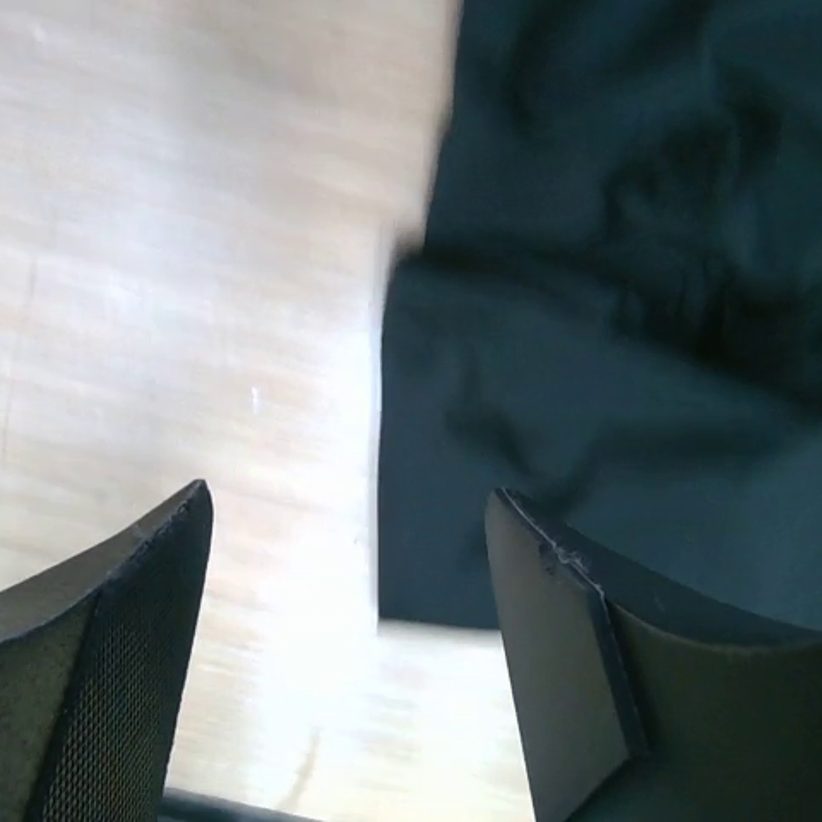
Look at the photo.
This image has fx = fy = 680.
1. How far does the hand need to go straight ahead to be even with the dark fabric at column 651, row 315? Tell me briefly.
Approximately 111 mm.
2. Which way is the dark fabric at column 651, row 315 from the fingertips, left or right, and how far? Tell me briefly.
About 112 mm right, I think.
